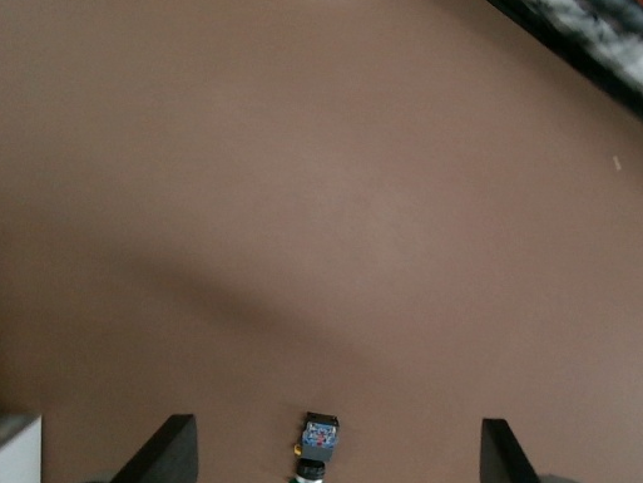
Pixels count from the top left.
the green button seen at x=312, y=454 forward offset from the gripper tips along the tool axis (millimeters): 309
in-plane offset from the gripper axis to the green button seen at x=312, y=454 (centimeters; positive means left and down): +5, +18
